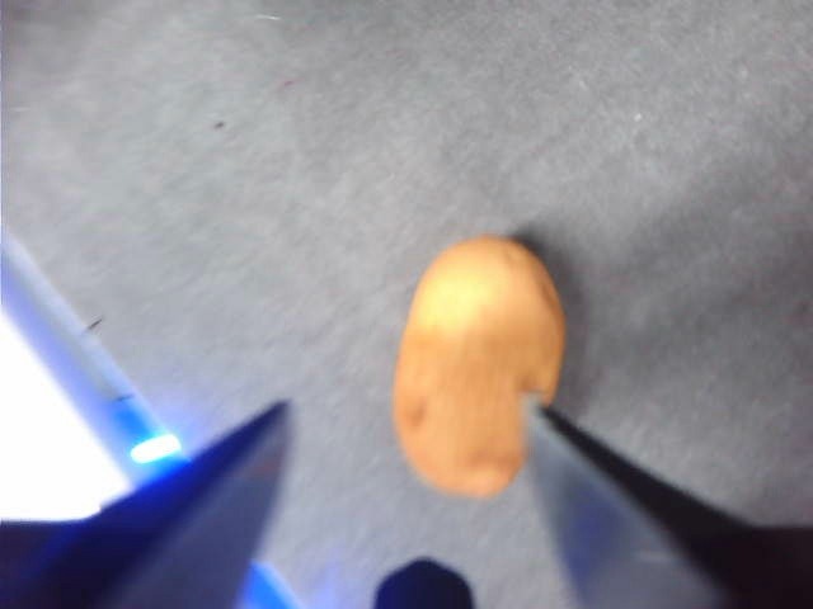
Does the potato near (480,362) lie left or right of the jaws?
I'm going with right.
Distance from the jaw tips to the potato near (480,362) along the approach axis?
5.6 centimetres in the pointing direction.
